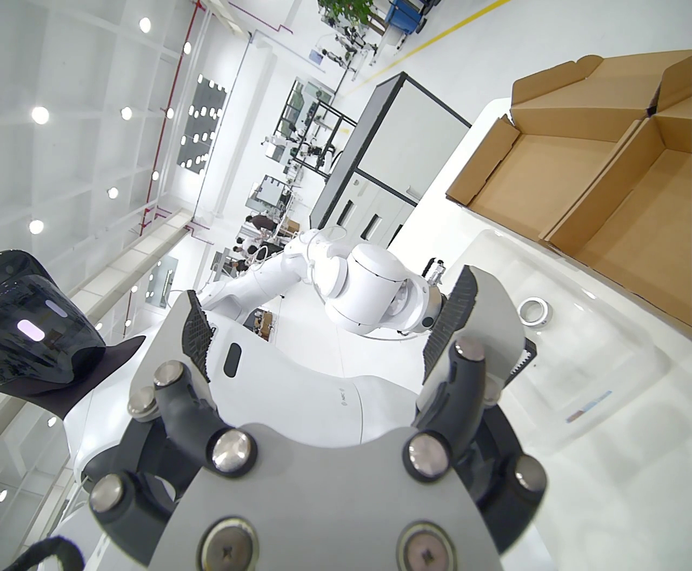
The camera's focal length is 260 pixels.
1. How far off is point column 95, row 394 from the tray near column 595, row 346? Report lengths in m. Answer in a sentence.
My estimate is 0.70m.
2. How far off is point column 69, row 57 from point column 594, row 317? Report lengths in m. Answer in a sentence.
My estimate is 4.95m.
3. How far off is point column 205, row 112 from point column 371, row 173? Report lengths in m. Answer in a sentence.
My estimate is 5.68m.
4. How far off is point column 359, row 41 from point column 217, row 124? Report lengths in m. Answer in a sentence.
My estimate is 3.20m.
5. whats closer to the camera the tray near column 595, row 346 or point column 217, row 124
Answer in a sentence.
The tray near column 595, row 346 is closest.
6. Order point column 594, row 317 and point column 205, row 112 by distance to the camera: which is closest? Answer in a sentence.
Point column 594, row 317 is nearer the lens.
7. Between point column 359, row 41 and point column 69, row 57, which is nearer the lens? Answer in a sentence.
The nearer one is point column 69, row 57.
